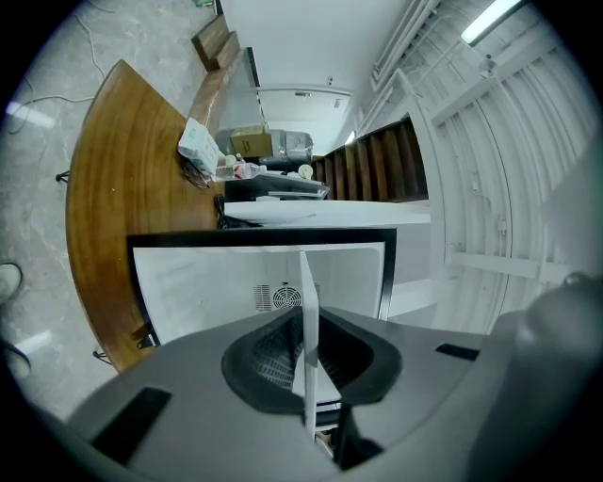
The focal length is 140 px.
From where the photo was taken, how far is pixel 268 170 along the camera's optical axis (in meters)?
2.12

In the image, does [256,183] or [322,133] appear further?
[322,133]

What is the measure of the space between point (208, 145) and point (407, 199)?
2286 millimetres

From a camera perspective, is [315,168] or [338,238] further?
[315,168]

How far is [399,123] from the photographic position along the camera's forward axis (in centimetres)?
158.8

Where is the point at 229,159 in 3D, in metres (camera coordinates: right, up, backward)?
(-0.685, 0.741, -1.125)

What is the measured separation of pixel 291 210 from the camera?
1302 millimetres

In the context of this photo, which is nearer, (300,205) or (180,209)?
(180,209)

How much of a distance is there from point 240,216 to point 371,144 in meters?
2.40

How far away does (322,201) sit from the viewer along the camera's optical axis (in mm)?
1299

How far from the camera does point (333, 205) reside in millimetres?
1301

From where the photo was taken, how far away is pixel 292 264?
1.292 feet

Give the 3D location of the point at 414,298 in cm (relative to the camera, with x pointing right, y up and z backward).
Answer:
(109.8, -59.3, -114.8)

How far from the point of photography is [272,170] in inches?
84.65

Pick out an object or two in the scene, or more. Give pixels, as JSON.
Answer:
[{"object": "thin white strip", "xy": [308, 329]}]

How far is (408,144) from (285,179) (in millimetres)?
1961

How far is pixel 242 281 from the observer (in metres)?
0.39

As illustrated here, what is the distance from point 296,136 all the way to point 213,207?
2085 mm
